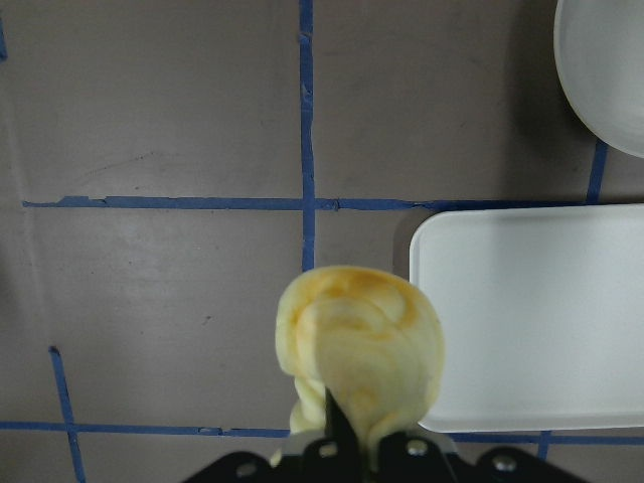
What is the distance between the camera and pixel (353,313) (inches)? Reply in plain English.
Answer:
The distance between the lens and pixel (353,313) is 5.5 in.
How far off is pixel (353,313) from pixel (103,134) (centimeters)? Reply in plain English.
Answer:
The actual distance between pixel (103,134) and pixel (353,313) is close to 32.8 cm.
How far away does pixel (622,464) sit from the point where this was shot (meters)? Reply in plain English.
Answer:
Measured from the camera, pixel (622,464) is 0.469 m away.
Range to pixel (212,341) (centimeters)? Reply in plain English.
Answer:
The camera is separated from pixel (212,341) by 44.1 cm.
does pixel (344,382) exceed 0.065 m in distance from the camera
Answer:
Yes
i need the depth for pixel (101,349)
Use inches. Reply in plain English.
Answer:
Pixel (101,349) appears at a camera distance of 17.6 in.
